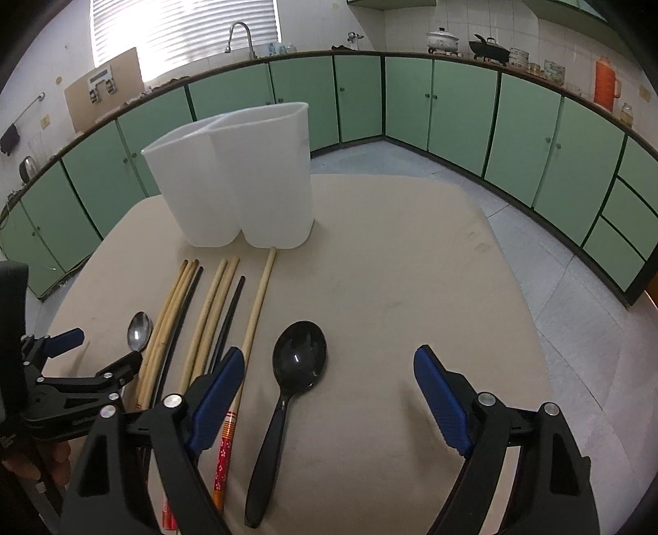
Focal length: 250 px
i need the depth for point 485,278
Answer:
Approximately 18.9 cm.
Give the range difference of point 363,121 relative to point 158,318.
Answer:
Approximately 145.7 cm.
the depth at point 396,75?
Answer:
Approximately 132.2 cm.
